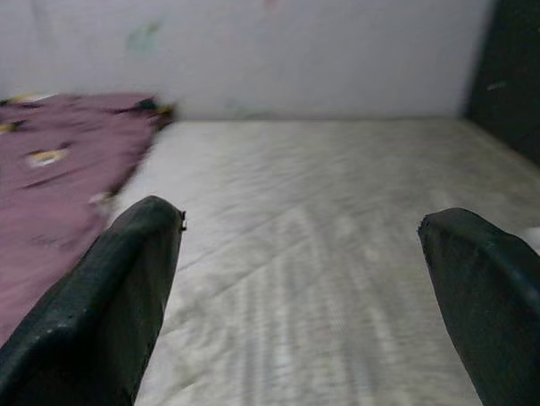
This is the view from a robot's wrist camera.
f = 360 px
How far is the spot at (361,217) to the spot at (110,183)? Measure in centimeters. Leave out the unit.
59.5
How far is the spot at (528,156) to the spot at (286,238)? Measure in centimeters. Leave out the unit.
75.6
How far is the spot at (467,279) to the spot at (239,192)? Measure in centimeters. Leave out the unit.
80.5
